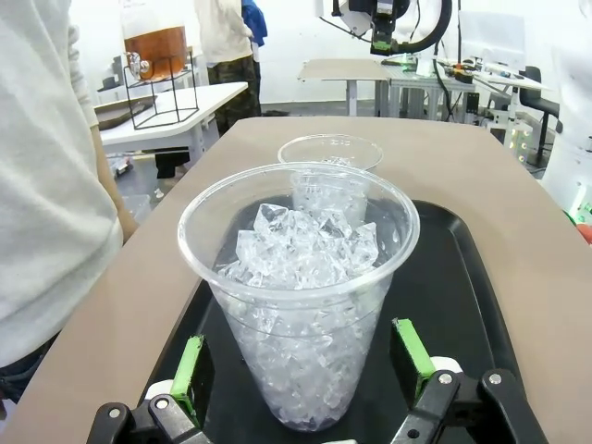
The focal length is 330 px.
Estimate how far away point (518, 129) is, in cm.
211.6
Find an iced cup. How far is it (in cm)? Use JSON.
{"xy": [302, 339], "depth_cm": 11.6}
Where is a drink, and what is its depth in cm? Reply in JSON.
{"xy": [161, 48], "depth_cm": 63.6}
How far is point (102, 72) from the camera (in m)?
3.639
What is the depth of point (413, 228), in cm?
11.7
